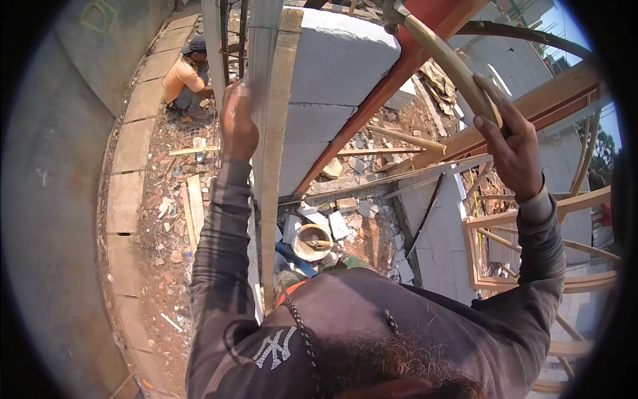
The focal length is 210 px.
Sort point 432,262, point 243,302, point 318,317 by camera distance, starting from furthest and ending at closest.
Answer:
point 432,262 → point 243,302 → point 318,317

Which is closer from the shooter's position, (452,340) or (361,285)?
(452,340)

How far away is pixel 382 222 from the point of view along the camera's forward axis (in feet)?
5.578

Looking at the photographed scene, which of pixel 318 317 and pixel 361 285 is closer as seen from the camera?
pixel 318 317

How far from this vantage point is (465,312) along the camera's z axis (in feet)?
0.667

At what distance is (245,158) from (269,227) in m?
0.127

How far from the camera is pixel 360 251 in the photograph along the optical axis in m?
1.626

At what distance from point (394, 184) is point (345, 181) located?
0.505 meters

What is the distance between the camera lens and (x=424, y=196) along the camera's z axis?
137.0cm

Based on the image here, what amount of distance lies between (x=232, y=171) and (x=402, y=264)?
1.763m

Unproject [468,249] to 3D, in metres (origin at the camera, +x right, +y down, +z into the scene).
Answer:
(1.028, 0.328, 1.054)

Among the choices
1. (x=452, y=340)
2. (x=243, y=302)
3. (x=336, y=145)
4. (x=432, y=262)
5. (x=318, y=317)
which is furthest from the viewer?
(x=432, y=262)

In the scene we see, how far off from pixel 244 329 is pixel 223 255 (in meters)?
0.133

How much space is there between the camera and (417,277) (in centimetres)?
164.9

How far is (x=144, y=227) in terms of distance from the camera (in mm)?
1336

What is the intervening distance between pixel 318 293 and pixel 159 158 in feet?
6.472

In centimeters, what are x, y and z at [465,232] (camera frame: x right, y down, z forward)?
(98.7, 20.7, 106.9)

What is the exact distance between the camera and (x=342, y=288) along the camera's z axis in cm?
34.2

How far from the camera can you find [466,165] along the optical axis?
1.108 meters

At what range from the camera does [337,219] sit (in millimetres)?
1568

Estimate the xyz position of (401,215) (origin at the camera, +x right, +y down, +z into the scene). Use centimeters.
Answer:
(76.9, 13.4, 169.7)

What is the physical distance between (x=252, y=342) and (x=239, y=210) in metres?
0.218
